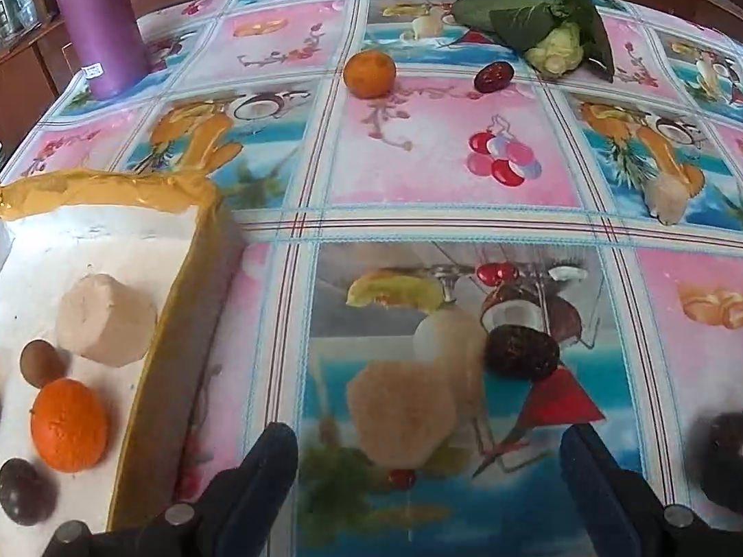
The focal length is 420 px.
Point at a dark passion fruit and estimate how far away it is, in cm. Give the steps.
Location: (521, 351)
Edges: (484, 348), (560, 358)
Size in pixels = sqrt((560 - 484)**2 + (358 - 348)**2) = 77 px
Physical size ~ 2.7 cm
Depth = focal length * physical size / size in pixels = 420 * 2.7 / 77 = 14.7 cm
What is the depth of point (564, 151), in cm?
21.6
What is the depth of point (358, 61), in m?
0.216
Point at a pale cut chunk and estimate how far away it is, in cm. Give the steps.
Location: (403, 409)
Edges: (401, 360), (401, 470)
Size in pixels = 470 - 360 = 110 px
Physical size ~ 3.0 cm
Depth = focal length * physical size / size in pixels = 420 * 3.0 / 110 = 11.5 cm
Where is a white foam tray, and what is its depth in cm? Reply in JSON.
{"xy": [90, 234], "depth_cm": 16.4}
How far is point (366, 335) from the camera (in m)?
0.155
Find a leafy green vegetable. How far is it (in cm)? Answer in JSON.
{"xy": [553, 31], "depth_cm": 23.7}
